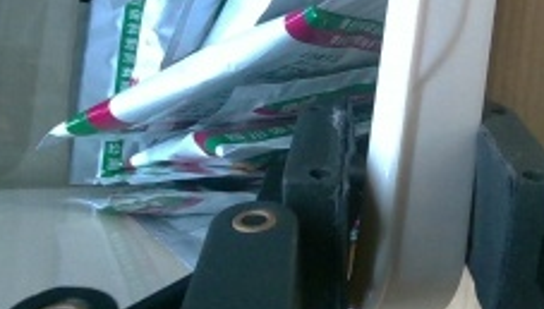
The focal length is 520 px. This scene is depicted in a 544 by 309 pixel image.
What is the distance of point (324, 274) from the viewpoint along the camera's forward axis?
8.0cm

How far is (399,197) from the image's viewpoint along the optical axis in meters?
0.085

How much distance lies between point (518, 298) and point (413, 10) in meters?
0.049

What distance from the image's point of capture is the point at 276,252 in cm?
6.8

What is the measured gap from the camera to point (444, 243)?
3.40 inches

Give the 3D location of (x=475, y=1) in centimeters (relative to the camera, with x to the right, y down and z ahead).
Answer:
(3.6, -2.7, 8.6)

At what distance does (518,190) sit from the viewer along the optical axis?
70 millimetres

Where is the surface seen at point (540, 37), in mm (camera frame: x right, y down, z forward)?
(65, -29, 117)

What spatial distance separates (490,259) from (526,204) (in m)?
0.013

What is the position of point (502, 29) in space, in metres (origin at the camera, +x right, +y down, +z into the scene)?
(0.061, -0.033, 0.129)

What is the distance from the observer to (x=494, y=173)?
3.08 inches

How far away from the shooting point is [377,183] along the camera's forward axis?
0.087 meters

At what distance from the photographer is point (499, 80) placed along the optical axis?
0.128 metres

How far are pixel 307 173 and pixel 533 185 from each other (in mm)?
33

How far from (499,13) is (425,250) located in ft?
0.257

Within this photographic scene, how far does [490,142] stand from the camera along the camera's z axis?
8.1 cm
